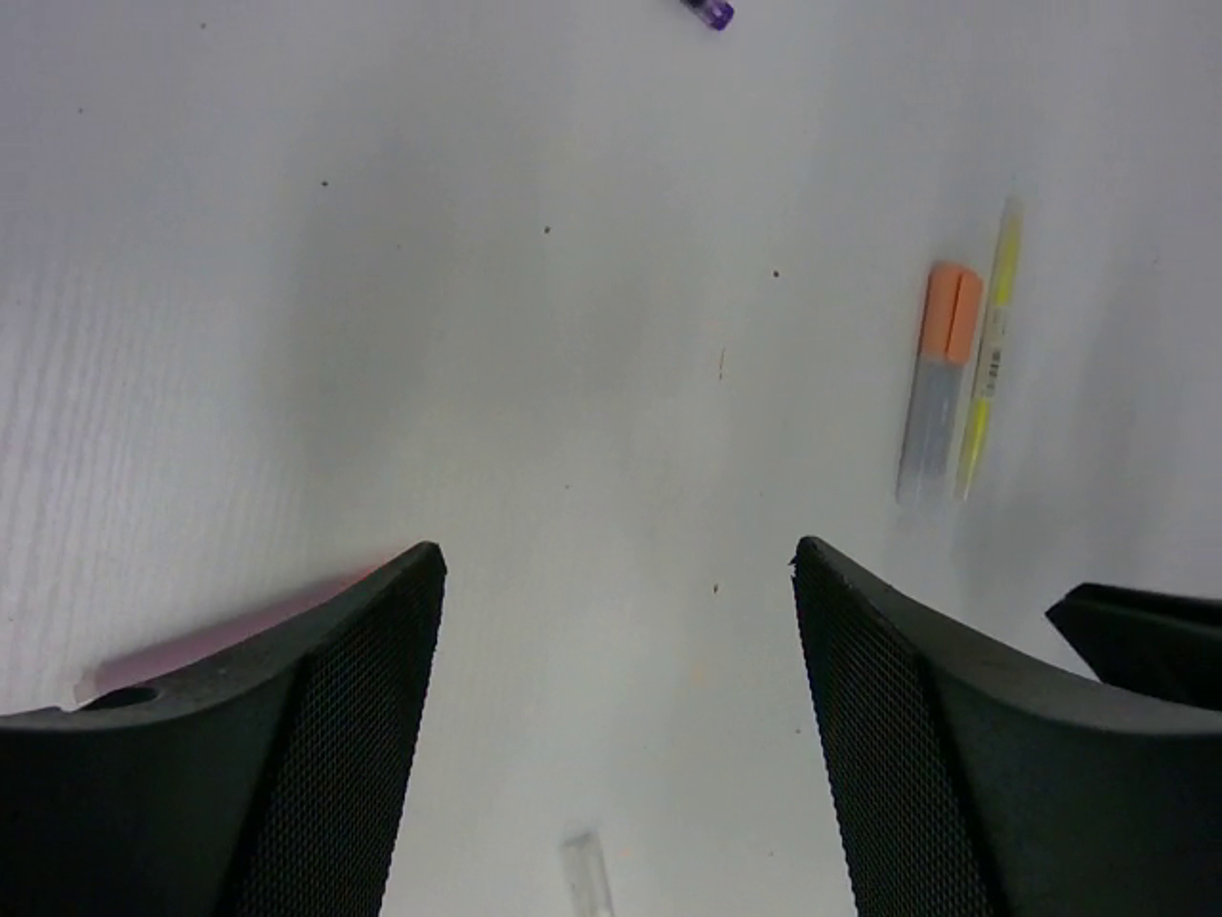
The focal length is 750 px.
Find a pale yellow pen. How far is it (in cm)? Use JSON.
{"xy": [1012, 218], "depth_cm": 37.9}
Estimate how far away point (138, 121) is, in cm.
20.8
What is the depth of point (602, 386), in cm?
28.8
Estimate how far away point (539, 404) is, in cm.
27.7
